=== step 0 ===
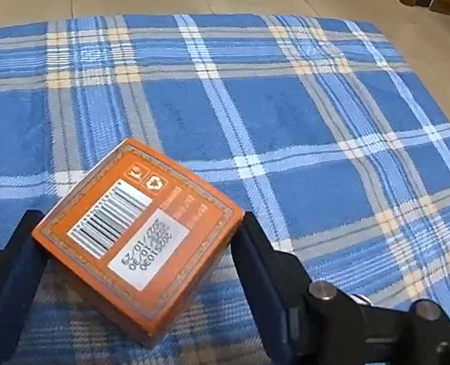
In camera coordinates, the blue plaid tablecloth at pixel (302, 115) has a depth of 21.5 cm.
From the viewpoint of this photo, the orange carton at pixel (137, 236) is 9.7 cm away.
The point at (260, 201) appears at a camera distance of 17.6 cm.
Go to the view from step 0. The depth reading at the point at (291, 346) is 7.5 cm.
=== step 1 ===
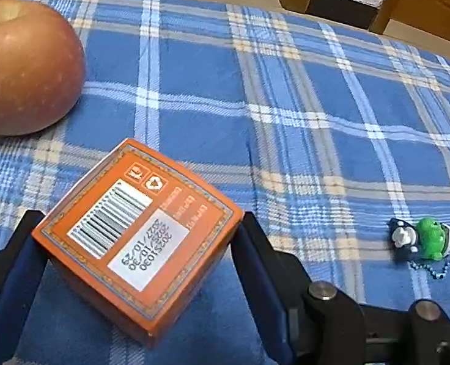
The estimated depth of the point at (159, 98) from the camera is 20.6 cm.
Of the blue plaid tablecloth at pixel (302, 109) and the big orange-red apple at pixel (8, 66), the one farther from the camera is the blue plaid tablecloth.
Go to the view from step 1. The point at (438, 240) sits 18.1 cm from the camera.
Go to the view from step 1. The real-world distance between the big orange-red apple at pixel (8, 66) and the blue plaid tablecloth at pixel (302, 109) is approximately 17.2 cm.
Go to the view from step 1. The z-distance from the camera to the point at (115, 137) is 18.2 cm.
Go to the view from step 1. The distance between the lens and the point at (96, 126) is 18.3 cm.
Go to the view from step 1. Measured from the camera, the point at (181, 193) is 10.5 cm away.
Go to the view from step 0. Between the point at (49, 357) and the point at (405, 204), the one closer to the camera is the point at (49, 357).
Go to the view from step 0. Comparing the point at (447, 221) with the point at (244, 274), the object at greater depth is the point at (447, 221).
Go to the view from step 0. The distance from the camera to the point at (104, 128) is 17.5 cm.
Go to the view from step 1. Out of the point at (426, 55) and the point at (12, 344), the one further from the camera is the point at (426, 55).
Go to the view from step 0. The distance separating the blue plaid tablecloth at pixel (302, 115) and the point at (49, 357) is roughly 17.8 cm.
